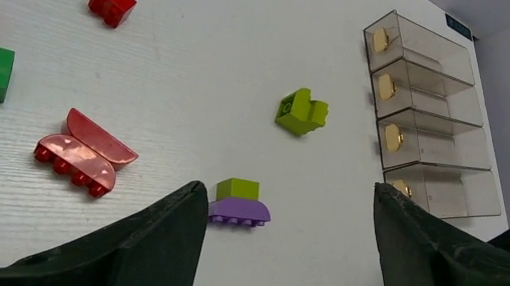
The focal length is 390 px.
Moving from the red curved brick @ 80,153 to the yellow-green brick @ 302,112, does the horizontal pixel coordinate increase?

yes

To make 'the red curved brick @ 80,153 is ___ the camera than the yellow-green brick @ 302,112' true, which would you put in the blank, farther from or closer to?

closer to

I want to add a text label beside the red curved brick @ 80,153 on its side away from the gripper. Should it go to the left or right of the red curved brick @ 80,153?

left

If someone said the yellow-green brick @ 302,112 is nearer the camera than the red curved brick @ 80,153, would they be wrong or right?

wrong

